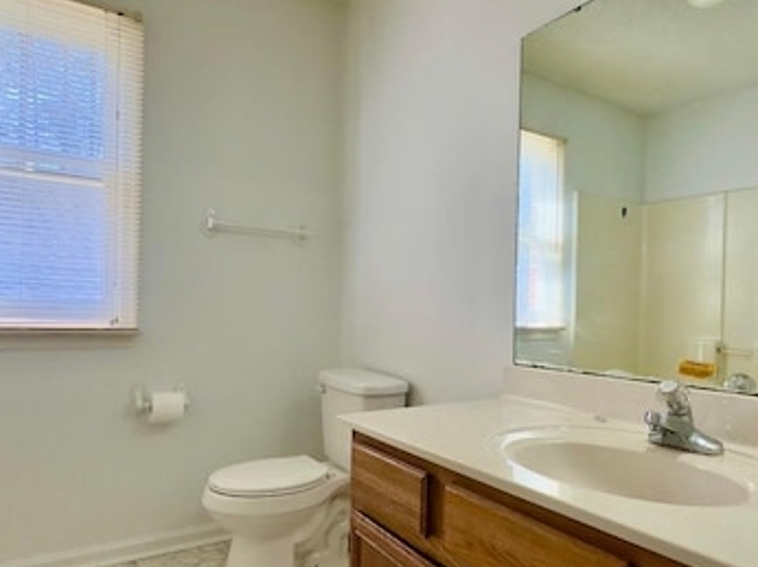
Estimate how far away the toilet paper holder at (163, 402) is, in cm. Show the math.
Edge pixels: (132, 399), (187, 407)
Physical span ≈ 22.6 cm
Apparent span = sqrt((187 - 132)^2 + (407 - 399)^2) = 56 px
Focal length ≈ 540 px
Depth = focal length * physical span / apparent span = 540 * 22.6 / 56 = 217.9 cm
